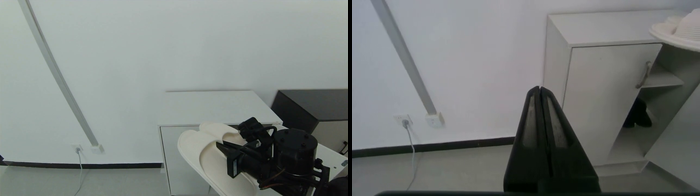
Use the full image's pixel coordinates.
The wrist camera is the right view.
What's the range from the camera to the shelf at (x=661, y=80), in meters?
Answer: 0.672
dist the handle at (x=647, y=74) to the shelf at (x=661, y=80), in meters?
Answer: 0.233
Pixel (x=653, y=71) and the handle at (x=647, y=74): which one is nearer to the camera?
Answer: handle at (x=647, y=74)
Now determine: pixel (x=611, y=108) or pixel (x=625, y=152), which is farther from the camera?
Answer: pixel (x=625, y=152)
I'd like the distance from the camera to pixel (x=396, y=157). (Unit: meters)
Answer: 1.077
From where this photo was taken, how far away is pixel (x=381, y=14), in meters?
Answer: 0.601
Check whether pixel (x=685, y=69) lies at a greater depth than pixel (x=498, y=136). Answer yes or no.
Answer: No.
